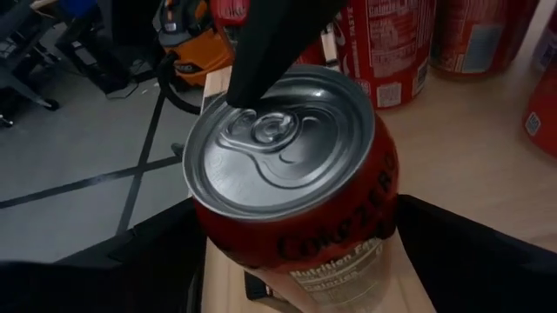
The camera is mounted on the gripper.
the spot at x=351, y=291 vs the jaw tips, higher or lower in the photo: lower
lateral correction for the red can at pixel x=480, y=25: right
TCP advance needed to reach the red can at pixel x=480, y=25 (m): 0.103
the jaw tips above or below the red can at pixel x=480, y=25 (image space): below
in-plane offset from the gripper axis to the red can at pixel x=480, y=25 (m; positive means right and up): 0.119, 0.075
